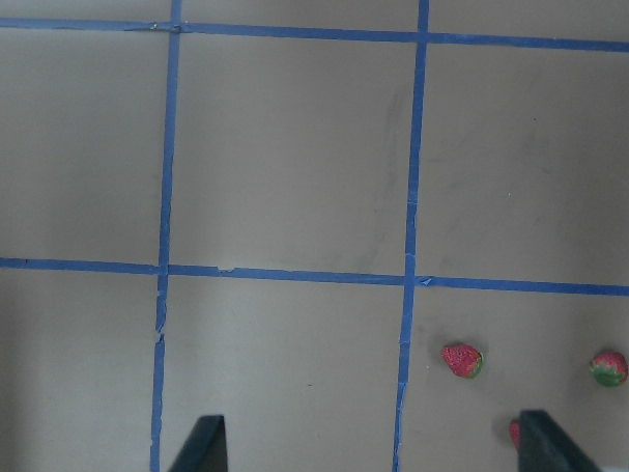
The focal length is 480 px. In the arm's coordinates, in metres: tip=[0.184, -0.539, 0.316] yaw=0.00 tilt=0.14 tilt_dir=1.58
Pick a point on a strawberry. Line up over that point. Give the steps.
Strawberry: pixel (463, 358)
Where the gripper would land: (350, 320)
Gap right in the picture ≈ 0.105 m
Gap up in the picture ≈ -0.036 m
Picture right, in the arm's axes = (cos(yaw), sin(yaw)) = (cos(0.00), sin(0.00)) = (1.000, 0.000)
Picture up, in the arm's axes = (-sin(yaw), cos(yaw)) = (0.000, 1.000)
Move = gap right × picture right + gap up × picture up = 0.105 × (1.000, 0.000) + (-0.036) × (0.000, 1.000) = (0.105, -0.036) m
Goal = tip + move = (0.184, -0.539) + (0.105, -0.036) = (0.289, -0.575) m
Length of the move = √(0.105² + (-0.036)²) = 0.111 m
Lined up to begin with (within 0.02 m)? 0.111 ≥ 0.02, so no
